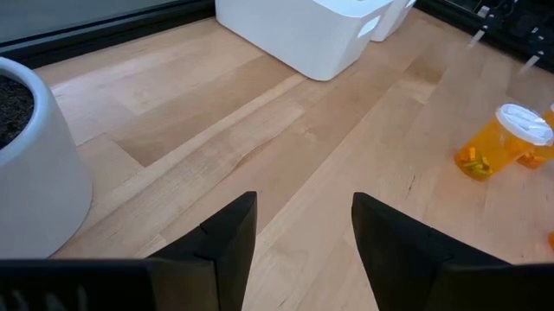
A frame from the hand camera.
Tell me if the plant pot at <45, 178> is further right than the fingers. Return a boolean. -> False
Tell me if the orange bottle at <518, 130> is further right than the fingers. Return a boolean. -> True
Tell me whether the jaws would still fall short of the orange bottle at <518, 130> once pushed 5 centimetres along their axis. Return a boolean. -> True
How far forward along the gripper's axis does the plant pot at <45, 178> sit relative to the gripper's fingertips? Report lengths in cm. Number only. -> 1.8
